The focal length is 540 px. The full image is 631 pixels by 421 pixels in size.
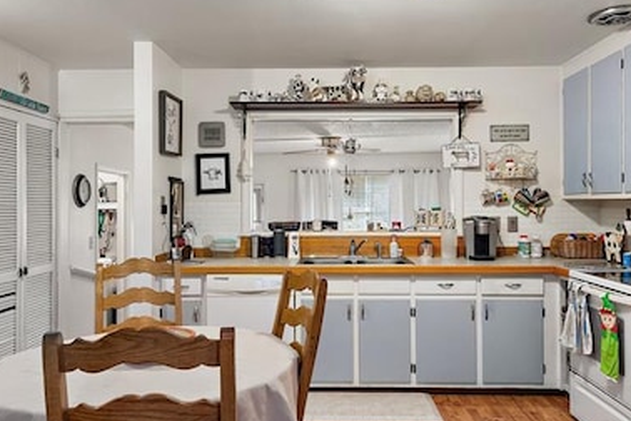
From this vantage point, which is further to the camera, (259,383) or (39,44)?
(39,44)

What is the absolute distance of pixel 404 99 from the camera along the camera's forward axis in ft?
14.0

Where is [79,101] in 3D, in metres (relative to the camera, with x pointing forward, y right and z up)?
(4.39, -1.90, 0.88)

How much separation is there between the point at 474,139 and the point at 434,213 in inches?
26.4

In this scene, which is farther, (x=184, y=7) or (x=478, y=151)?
(x=478, y=151)

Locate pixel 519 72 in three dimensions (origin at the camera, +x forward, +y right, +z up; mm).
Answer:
(4299, 1646, 1109)

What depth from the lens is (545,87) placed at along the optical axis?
169 inches

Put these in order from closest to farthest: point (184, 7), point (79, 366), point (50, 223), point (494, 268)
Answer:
point (79, 366)
point (184, 7)
point (494, 268)
point (50, 223)

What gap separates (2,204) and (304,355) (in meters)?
2.79

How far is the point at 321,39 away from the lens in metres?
3.55

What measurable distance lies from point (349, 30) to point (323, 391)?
2.44 meters

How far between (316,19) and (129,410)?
250 centimetres

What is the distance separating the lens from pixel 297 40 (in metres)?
3.58

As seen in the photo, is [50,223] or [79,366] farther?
[50,223]

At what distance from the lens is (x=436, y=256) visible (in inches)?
167

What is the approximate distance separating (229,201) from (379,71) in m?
1.60

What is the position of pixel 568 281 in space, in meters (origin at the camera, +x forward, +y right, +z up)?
(3.36, 1.58, -0.44)

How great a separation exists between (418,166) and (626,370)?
7.08ft

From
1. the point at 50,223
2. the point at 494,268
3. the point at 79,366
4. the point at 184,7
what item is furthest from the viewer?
the point at 50,223

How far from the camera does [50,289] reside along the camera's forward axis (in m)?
4.30

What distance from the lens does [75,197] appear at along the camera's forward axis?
4.64 metres

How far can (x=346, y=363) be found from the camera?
376cm

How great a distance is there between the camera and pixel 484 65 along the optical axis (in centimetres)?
428
